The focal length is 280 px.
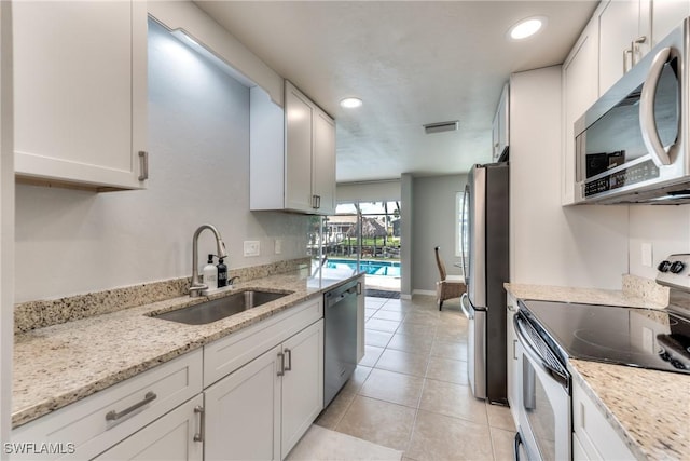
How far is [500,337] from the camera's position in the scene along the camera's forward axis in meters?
2.07

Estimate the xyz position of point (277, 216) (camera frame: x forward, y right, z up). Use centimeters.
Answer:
(252, -60, 13)

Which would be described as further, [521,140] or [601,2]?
[521,140]

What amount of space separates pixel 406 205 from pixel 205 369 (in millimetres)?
4939

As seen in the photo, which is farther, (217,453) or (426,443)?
(426,443)

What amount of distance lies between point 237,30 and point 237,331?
1650mm

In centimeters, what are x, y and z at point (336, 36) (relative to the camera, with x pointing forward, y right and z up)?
(164, -5, 113)

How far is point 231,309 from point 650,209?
8.18ft

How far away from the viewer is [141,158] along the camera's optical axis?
3.69ft

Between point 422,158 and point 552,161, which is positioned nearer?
point 552,161

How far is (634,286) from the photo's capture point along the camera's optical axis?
1.65 metres

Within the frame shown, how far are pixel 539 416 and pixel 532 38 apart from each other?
200cm

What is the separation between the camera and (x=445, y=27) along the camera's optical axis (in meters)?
1.57

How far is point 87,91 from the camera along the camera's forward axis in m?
0.96

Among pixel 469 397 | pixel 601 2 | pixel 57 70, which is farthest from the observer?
pixel 469 397

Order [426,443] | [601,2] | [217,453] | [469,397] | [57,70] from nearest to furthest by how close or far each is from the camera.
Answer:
[57,70], [217,453], [601,2], [426,443], [469,397]

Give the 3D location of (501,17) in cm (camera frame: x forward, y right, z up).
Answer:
(150, 83, 113)

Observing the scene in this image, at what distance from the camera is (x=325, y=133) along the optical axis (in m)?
2.68

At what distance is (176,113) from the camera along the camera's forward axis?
1.61m

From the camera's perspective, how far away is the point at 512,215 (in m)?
2.03

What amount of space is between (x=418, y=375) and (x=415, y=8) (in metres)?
2.70

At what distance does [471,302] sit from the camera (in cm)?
219

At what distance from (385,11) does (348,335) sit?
2.16m
